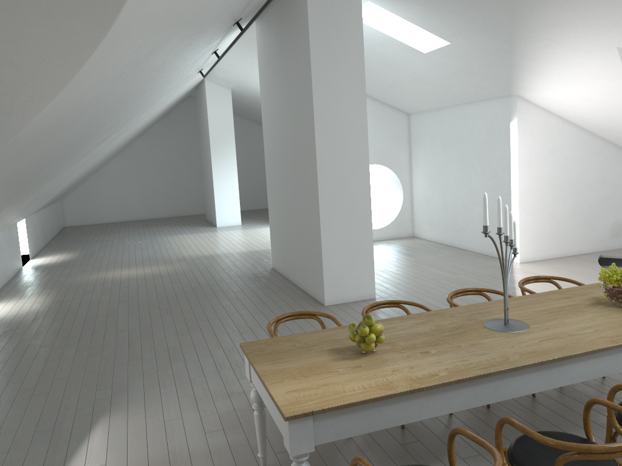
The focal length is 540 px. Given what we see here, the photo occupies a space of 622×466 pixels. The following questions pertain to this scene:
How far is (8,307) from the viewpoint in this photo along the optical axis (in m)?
7.69

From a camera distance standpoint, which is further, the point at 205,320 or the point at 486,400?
the point at 205,320

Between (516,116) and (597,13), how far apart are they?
299 centimetres

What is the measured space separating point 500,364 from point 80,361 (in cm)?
424

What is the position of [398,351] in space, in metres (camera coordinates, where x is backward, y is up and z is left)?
(-3.01, -0.75, -0.49)

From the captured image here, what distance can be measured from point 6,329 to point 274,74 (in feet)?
16.2

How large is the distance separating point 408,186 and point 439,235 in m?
1.39

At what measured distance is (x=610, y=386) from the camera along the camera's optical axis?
13.6 feet

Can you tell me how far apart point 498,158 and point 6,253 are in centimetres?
868

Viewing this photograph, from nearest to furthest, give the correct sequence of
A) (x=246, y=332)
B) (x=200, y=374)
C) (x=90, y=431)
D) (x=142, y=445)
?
(x=142, y=445)
(x=90, y=431)
(x=200, y=374)
(x=246, y=332)

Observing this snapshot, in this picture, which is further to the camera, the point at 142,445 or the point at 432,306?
the point at 432,306

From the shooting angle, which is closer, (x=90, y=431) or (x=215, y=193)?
(x=90, y=431)

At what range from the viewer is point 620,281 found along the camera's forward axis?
3.54 metres

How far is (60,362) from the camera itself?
212 inches

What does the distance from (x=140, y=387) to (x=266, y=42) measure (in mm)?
5541

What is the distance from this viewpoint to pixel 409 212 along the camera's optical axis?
1157 centimetres

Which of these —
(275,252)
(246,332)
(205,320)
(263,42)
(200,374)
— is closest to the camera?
(200,374)

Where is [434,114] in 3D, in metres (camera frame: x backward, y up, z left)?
(-10.42, 1.97, -2.39)

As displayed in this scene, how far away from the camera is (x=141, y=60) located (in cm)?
391

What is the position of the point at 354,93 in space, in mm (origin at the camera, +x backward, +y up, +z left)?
(-6655, 1523, -537)

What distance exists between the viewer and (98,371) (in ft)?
16.7

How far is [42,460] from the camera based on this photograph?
11.8ft

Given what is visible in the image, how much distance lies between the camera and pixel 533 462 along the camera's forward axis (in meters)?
2.41
